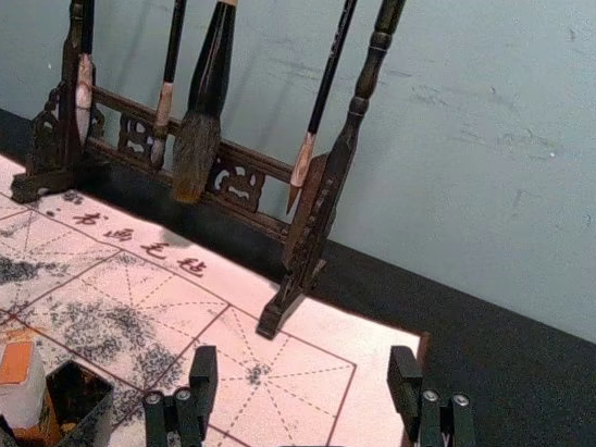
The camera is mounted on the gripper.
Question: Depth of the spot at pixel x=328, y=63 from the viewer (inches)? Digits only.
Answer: 10.4

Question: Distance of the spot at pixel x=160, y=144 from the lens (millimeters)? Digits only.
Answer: 333

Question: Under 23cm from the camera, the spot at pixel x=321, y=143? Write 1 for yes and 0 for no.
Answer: 0

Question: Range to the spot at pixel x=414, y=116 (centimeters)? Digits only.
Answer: 39.3

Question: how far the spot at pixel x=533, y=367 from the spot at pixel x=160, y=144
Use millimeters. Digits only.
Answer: 348

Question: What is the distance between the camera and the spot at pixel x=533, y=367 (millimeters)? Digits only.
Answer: 350

